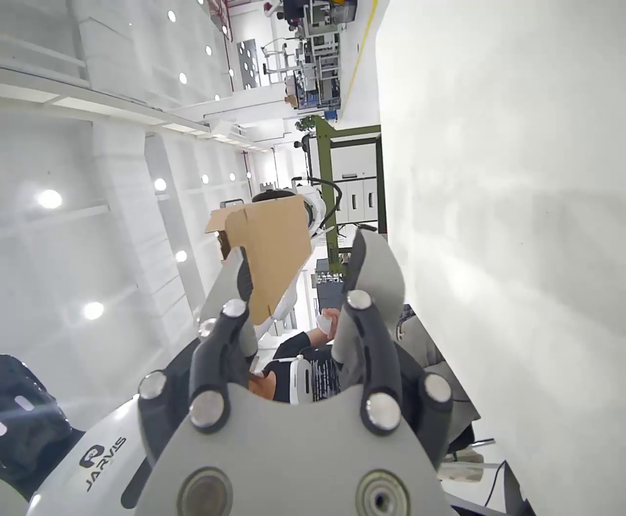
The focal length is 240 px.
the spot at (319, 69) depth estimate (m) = 5.13
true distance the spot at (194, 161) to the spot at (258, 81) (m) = 2.97
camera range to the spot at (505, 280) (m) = 0.21
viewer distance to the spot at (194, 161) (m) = 5.29
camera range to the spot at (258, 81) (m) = 6.13
